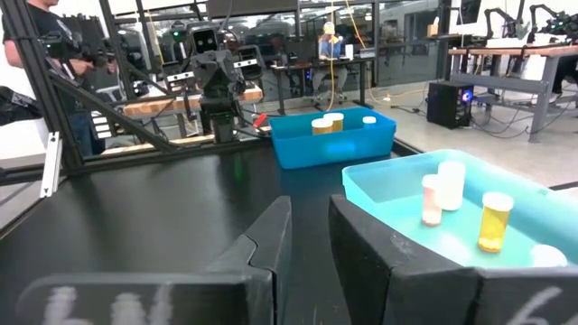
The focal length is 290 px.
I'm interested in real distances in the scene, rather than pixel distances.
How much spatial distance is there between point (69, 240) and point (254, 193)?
0.285 metres

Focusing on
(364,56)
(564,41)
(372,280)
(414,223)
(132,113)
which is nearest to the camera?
(372,280)

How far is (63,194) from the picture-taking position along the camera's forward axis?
0.584 metres

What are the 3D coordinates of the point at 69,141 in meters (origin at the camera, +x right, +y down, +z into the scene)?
(-0.499, -0.044, 0.665)

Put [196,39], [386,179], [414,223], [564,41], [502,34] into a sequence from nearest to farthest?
[414,223]
[386,179]
[196,39]
[564,41]
[502,34]

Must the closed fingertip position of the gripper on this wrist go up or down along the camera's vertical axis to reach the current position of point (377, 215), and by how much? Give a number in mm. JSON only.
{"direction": "down", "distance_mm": 42}

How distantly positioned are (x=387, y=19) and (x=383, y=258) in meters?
5.493

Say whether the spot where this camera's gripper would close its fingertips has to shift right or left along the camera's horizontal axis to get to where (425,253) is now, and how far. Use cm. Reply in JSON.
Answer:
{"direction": "right", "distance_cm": 2.0}

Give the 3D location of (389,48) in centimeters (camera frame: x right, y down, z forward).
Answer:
(173.2, -189.1, 490.8)

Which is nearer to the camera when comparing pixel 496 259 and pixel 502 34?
pixel 496 259

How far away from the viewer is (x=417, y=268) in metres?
0.058

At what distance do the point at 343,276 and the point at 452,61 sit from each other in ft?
13.946

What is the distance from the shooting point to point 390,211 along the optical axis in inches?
16.39

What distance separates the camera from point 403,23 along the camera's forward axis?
15.713 ft

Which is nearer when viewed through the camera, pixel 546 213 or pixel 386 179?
pixel 546 213

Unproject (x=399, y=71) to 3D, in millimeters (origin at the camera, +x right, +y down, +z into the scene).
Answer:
(1967, -1548, 5084)

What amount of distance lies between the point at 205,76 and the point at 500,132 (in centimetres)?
348.9

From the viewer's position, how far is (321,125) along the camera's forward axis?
632 mm

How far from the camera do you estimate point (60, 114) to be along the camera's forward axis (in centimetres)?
64.2

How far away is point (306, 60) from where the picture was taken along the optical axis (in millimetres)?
4350

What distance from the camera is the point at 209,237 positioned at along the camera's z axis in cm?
40.4

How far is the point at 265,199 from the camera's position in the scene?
49.0cm

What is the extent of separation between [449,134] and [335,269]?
334.6 centimetres

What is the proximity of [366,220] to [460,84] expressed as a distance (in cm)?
377.9

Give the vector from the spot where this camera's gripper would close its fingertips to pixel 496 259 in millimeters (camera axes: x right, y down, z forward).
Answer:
(218, 90, 206)

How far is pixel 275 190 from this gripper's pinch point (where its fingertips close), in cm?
40.8

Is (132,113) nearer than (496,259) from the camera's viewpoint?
No
